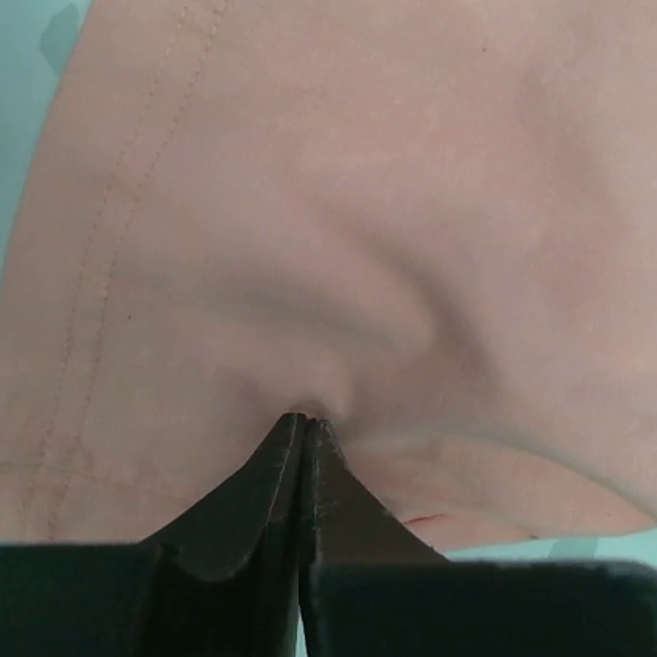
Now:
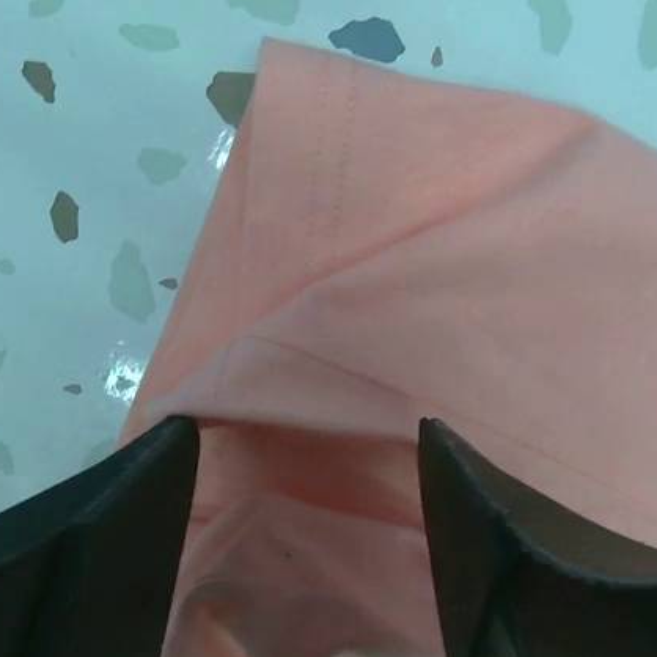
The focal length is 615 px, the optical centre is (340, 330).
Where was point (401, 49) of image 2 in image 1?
out of view
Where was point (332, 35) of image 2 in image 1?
out of view
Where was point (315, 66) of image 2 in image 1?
out of view
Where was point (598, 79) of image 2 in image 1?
out of view
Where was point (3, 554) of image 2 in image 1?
on the gripper
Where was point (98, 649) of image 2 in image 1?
on the gripper
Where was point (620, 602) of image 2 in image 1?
on the gripper
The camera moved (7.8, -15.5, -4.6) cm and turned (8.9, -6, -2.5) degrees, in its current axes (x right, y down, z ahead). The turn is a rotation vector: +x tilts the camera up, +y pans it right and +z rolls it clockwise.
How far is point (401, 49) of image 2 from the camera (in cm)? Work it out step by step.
Match in image 1: out of view, so can't triangulate
Depth ~ 16.2 cm
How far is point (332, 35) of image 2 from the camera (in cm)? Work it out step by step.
Match in image 1: out of view, so can't triangulate
Depth ~ 16.3 cm
